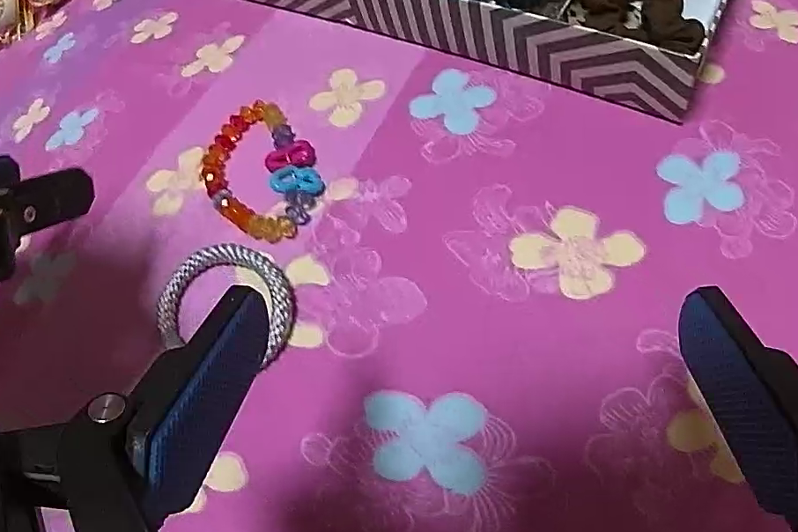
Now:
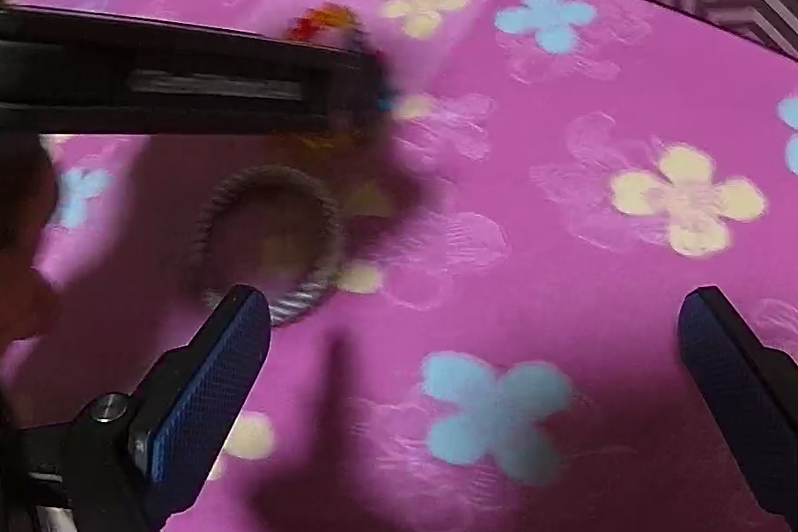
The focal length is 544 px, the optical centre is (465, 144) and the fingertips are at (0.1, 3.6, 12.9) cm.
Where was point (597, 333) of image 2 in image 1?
[505, 368]
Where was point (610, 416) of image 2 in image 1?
[522, 434]
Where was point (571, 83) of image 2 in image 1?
[474, 160]
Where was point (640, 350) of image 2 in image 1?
[544, 380]
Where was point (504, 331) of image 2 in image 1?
[428, 370]
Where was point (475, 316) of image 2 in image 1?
[403, 360]
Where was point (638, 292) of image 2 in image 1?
[536, 333]
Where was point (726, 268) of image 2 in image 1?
[610, 307]
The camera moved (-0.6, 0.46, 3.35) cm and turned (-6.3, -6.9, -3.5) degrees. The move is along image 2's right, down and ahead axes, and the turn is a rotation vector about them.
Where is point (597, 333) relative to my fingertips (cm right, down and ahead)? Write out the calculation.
Same point in image 1: (505, 368)
Lens distortion: too large to triangulate
Depth ≈ 13.3 cm
Right of the camera ≈ 3.4 cm
Down from the camera ≈ 4.9 cm
Offset = (right, down, depth) - fingertips = (3.4, 4.9, 13.3) - (0.1, 3.6, 12.9) = (3.3, 1.3, 0.4) cm
Between the fingers? maybe
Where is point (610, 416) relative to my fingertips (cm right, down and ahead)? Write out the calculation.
Same point in image 1: (522, 434)
Lens distortion: too large to triangulate
Depth ≈ 11.9 cm
Right of the camera ≈ 3.6 cm
Down from the camera ≈ 6.7 cm
Offset = (right, down, depth) - fingertips = (3.6, 6.7, 11.9) - (0.1, 3.6, 12.9) = (3.5, 3.1, -1.0) cm
Between the fingers? no
